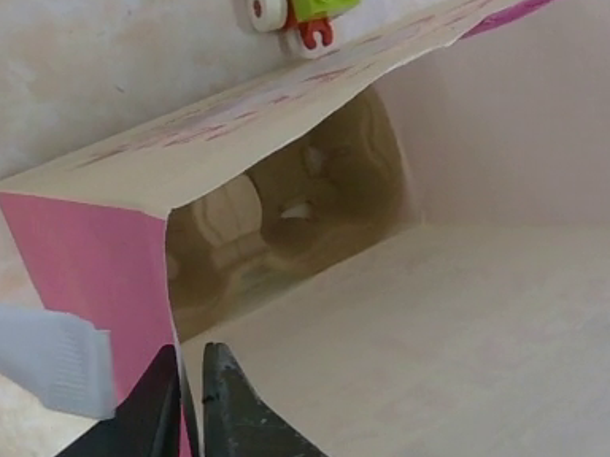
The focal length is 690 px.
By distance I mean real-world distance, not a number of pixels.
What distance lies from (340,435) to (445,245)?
0.165 m

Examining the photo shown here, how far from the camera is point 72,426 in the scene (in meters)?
0.367

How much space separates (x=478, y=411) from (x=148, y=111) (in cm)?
25.8

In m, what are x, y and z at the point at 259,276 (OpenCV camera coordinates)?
(-0.029, 0.029, 0.416)

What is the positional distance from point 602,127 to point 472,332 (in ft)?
0.328

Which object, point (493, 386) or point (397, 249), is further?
point (397, 249)

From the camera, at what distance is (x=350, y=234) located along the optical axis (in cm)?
43.1

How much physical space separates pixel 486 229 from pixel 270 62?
0.535 ft

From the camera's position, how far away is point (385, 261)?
386 millimetres

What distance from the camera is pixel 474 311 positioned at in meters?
0.281

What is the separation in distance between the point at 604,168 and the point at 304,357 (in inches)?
5.66

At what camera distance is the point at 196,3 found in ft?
1.334

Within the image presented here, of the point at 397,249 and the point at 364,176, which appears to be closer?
the point at 397,249

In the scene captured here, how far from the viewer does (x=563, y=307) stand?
25.9cm

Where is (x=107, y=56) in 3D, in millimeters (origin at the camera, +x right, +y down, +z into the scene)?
(-112, -98, 382)

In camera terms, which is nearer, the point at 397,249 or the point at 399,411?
the point at 399,411

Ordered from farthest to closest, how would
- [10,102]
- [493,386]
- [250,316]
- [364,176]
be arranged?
[364,176]
[250,316]
[10,102]
[493,386]

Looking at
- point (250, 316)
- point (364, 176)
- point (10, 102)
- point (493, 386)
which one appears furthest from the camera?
point (364, 176)

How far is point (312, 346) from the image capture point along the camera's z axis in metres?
0.310

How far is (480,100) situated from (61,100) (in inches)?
8.58

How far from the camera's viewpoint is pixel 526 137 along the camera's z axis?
1.085 feet

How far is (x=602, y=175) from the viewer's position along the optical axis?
0.990 feet

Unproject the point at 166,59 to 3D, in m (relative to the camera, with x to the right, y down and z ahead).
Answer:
(-0.082, -0.098, 0.397)
